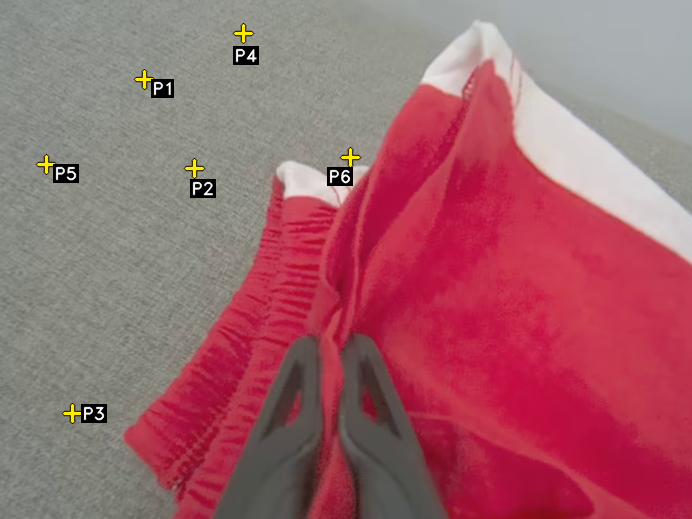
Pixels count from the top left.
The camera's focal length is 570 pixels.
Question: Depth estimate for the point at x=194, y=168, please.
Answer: 0.189 m

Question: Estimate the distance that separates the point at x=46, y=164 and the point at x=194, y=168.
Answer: 0.046 m

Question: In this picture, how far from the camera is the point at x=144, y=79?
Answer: 0.211 m

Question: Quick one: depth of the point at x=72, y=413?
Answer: 0.140 m

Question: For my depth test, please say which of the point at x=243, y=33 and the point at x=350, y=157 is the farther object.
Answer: the point at x=243, y=33

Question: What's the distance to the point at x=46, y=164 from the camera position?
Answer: 0.184 m

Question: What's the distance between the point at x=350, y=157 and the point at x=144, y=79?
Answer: 0.080 m

